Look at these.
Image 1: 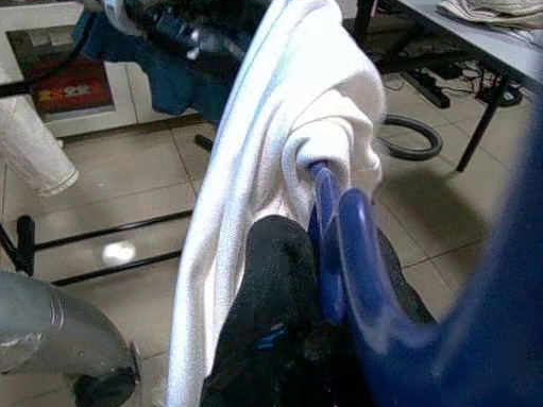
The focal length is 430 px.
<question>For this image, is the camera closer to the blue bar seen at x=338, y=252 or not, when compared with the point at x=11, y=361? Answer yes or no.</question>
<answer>Yes.</answer>
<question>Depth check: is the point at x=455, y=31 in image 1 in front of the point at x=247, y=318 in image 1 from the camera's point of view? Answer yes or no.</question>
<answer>No.</answer>
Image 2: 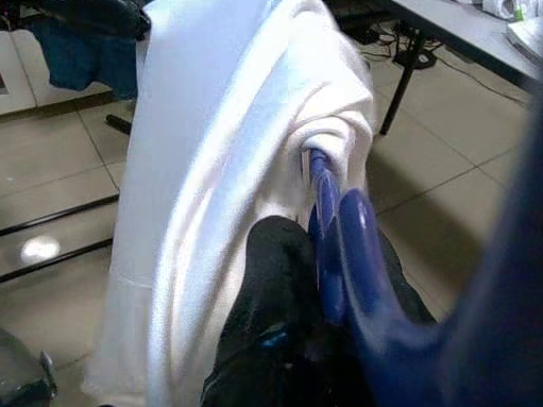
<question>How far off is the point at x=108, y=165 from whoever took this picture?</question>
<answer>1262 mm.</answer>
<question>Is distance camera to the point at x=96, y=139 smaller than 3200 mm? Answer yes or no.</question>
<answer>Yes.</answer>
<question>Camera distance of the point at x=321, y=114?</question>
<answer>112 mm.</answer>
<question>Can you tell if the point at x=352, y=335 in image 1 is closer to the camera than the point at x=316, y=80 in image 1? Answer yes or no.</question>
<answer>Yes.</answer>
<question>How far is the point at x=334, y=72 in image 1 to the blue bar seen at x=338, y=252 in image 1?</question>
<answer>74 mm.</answer>
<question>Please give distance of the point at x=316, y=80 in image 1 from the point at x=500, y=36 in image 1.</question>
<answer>706 mm.</answer>
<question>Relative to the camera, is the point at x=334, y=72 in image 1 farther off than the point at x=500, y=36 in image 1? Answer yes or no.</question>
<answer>No.</answer>
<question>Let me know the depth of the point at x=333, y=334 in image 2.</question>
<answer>68 mm.</answer>
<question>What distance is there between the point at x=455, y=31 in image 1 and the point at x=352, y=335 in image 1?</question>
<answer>784 mm.</answer>
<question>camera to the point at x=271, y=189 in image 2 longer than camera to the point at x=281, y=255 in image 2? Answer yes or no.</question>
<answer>Yes.</answer>
